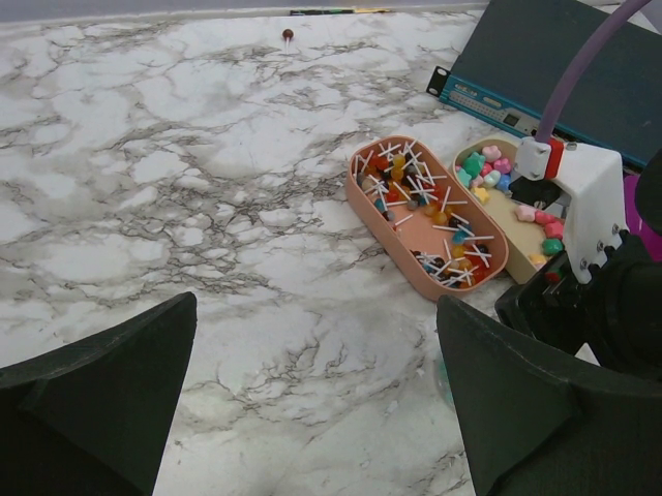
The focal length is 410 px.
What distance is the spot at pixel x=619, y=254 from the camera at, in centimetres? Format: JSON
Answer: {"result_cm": 23}
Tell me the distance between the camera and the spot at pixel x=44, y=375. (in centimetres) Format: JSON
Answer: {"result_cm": 8}
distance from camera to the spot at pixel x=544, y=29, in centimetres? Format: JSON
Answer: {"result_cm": 59}
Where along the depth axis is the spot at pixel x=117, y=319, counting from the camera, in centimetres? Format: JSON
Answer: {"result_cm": 37}
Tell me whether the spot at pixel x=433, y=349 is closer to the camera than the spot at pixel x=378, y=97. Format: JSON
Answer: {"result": true}
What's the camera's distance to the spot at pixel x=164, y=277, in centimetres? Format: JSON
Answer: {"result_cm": 39}
